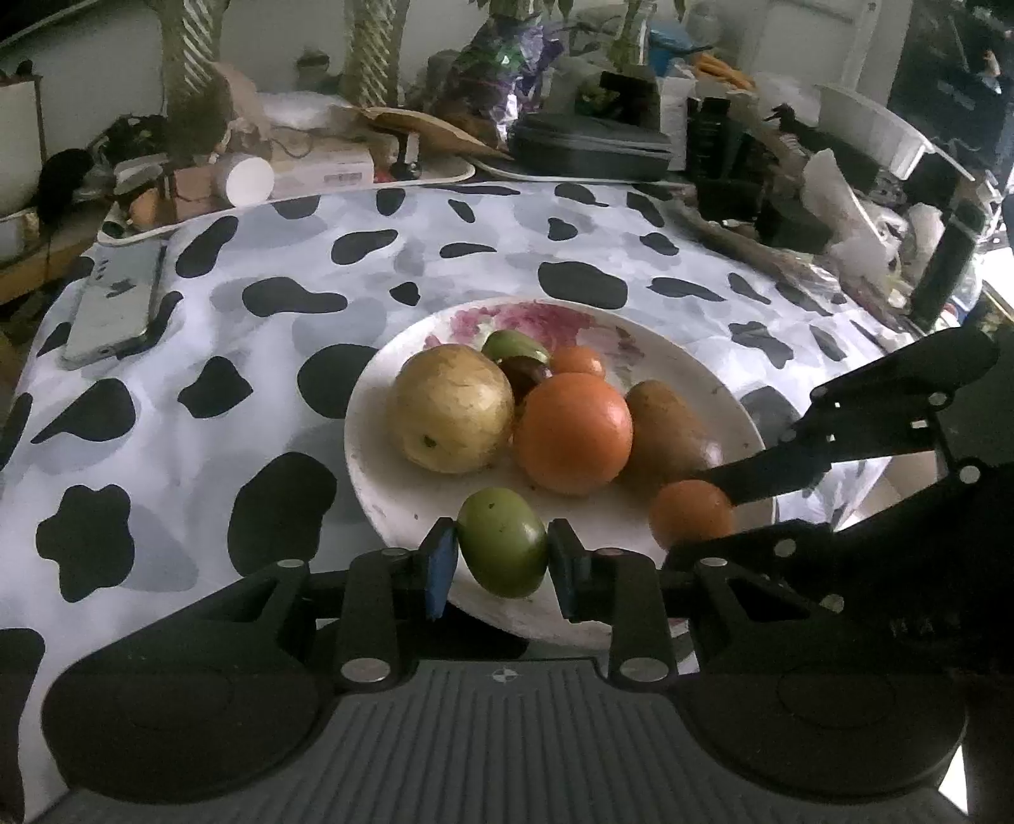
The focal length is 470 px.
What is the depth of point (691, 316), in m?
0.347
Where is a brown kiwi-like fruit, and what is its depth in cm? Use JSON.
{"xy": [671, 431], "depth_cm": 20.1}
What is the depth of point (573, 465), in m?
0.185
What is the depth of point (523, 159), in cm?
52.3
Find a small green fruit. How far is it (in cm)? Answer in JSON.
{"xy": [513, 346], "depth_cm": 24.4}
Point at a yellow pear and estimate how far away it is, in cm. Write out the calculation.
Pixel: (451, 407)
Edge pixels: (392, 382), (509, 436)
Size in the image = √((509 - 392)² + (436 - 382)²) = 129 px
True size ≈ 5.1 cm
Depth = focal length × true size / size in the image = 470 × 5.1 / 129 = 18.6 cm
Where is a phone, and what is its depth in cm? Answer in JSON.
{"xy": [115, 303], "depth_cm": 26.0}
